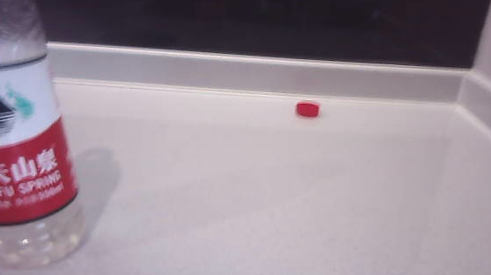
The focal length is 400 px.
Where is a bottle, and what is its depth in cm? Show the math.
Pixel: (35, 215)
Endpoints: (36, 9), (36, 265)
Span in pixels = 265 - 9 = 256 px
True span: about 15.4 cm
Distance = focal length * true span / span in pixels = 400 * 15.4 / 256 = 24.1 cm
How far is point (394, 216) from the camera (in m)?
0.345
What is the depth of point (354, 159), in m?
0.444
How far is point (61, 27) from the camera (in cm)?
61.2
